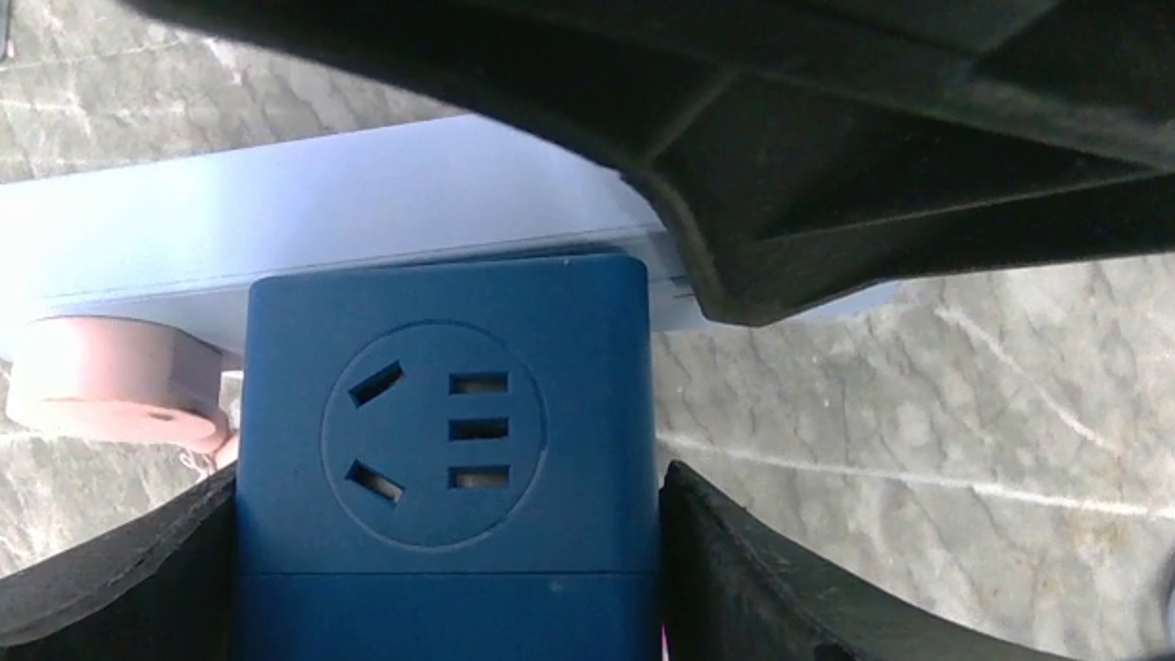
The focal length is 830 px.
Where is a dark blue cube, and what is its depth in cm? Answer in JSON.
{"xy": [446, 581], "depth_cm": 10.7}
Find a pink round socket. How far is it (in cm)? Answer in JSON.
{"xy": [118, 379], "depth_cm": 14.0}
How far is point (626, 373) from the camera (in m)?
0.11
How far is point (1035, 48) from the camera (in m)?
0.05
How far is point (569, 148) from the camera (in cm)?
6.1
